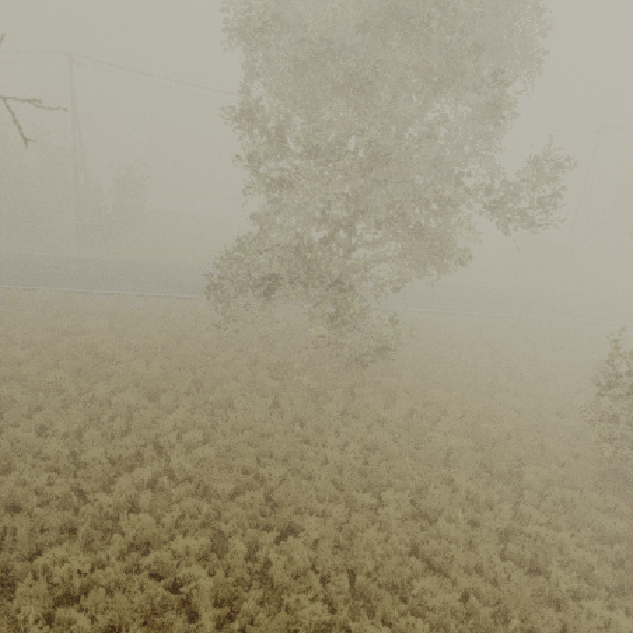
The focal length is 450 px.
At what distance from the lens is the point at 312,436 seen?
12373 millimetres

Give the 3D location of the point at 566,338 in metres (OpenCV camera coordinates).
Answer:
(12.84, 1.20, 23.82)

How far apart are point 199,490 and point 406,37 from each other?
39.4 ft

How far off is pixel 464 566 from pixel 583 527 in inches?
133

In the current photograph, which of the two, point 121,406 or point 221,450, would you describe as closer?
point 221,450

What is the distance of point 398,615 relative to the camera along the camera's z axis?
7.43 meters

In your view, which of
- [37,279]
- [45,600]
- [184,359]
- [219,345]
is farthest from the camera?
[37,279]

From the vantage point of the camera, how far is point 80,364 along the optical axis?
1400 cm

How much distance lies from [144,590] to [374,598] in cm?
404

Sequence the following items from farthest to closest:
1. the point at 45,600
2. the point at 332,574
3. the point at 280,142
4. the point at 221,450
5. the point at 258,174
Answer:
the point at 258,174 > the point at 280,142 > the point at 221,450 > the point at 332,574 > the point at 45,600

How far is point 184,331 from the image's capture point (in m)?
18.3

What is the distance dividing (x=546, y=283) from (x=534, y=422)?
2572cm

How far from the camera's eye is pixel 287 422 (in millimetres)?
12505

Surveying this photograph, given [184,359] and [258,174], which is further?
[184,359]

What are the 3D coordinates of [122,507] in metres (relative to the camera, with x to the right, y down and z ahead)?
(-4.11, 4.05, 9.05)

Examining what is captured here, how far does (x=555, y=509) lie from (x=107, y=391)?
40.4ft

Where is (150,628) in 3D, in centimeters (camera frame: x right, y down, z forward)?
(-270, 506, 685)

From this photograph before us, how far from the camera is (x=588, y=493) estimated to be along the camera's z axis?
11.2 metres

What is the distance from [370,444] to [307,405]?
223 centimetres

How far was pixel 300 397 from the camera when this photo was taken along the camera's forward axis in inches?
557

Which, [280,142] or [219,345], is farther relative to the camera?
[219,345]
